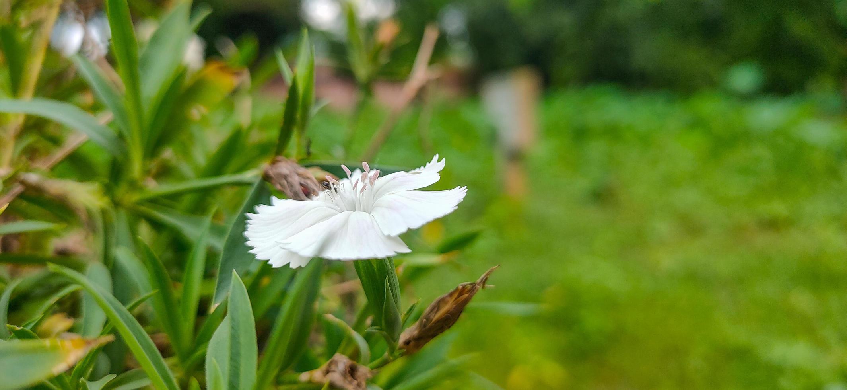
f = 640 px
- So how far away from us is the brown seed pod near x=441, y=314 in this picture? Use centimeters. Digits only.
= 9.7
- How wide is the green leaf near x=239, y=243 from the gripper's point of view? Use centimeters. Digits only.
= 0.6
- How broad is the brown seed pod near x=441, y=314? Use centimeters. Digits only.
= 0.5
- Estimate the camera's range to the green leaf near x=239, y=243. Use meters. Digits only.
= 0.117
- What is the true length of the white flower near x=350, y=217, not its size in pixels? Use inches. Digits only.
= 1.3
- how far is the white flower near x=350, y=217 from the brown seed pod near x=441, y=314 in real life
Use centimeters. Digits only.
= 2.0
